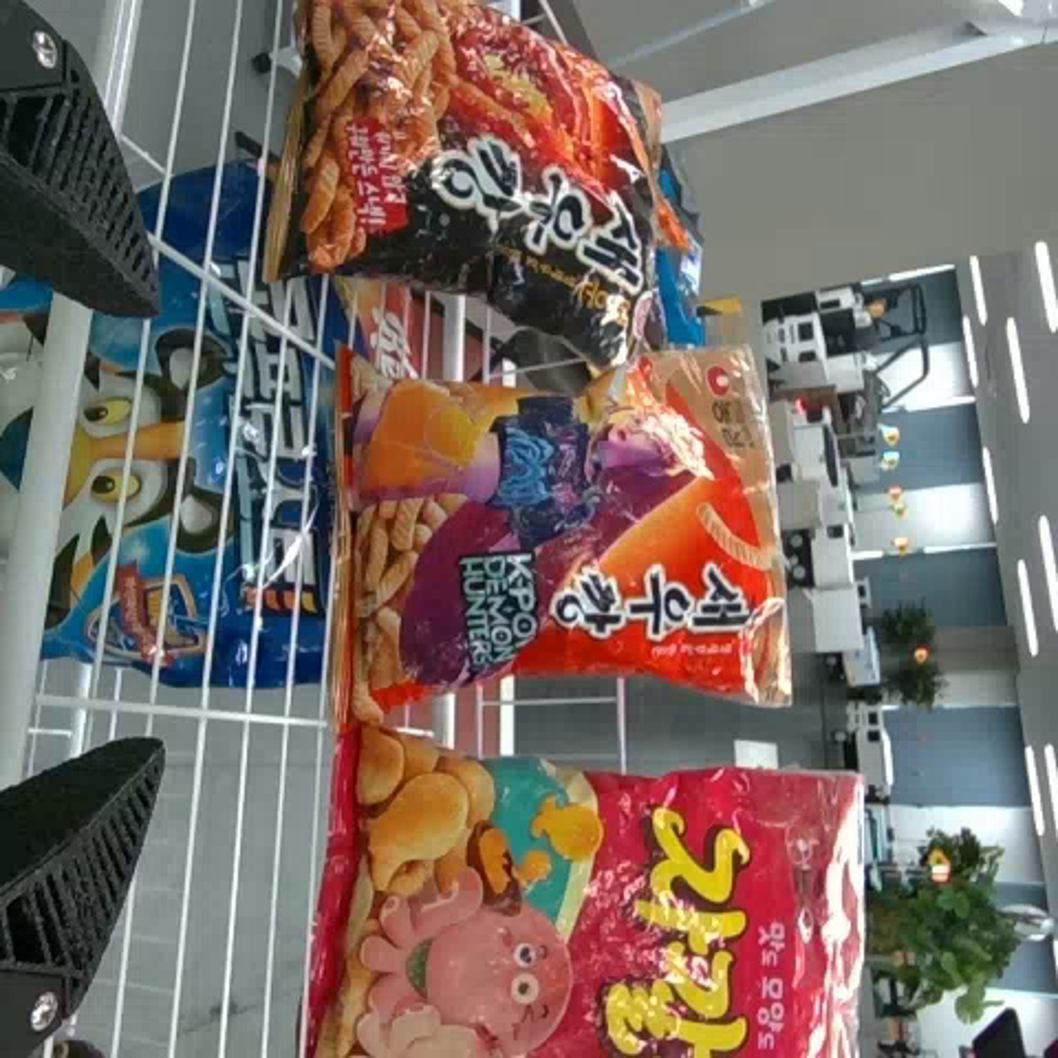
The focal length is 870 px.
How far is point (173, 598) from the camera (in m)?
0.423
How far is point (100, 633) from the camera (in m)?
0.419
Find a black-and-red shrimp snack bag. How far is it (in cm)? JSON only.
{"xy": [466, 155], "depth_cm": 38.4}
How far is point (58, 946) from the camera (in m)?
0.111
